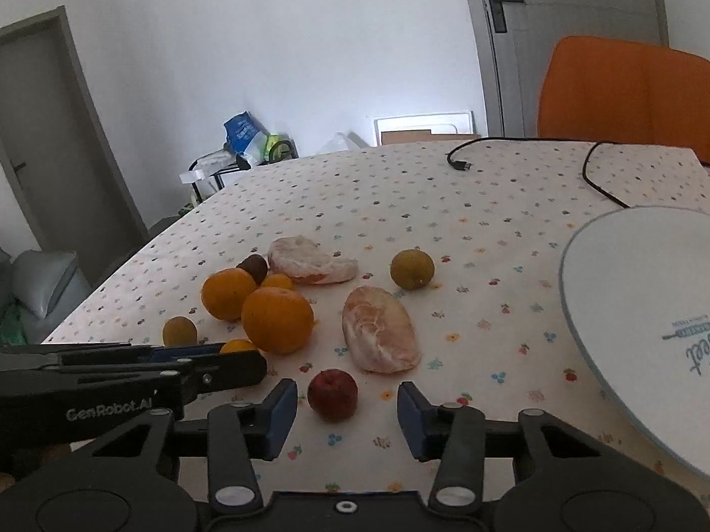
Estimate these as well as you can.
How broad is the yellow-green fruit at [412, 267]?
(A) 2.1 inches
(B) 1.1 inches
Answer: (B)
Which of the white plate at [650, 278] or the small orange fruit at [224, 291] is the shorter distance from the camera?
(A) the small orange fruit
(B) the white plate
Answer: (B)
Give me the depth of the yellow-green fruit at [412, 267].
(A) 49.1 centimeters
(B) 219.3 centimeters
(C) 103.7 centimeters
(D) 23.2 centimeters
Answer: (D)
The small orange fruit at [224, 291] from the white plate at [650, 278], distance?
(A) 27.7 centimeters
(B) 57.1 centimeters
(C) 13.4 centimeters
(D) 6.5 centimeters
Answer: (A)
